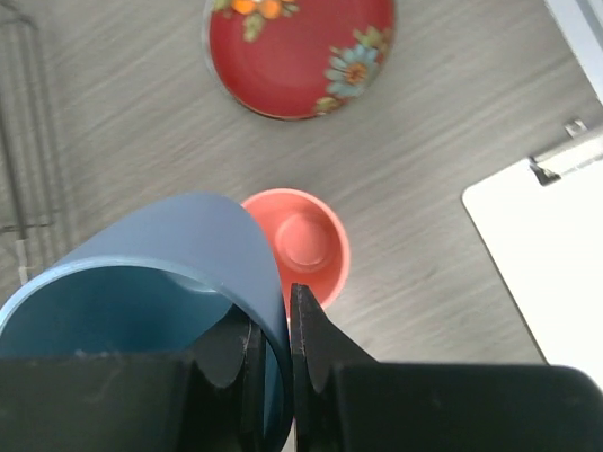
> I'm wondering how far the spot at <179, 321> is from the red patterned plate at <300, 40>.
~11.3in
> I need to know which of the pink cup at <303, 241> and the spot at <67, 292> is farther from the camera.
The pink cup at <303, 241>
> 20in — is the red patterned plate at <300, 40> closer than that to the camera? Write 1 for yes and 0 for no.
1
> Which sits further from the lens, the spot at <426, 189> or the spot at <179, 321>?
The spot at <426, 189>
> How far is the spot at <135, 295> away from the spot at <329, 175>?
~10.8in
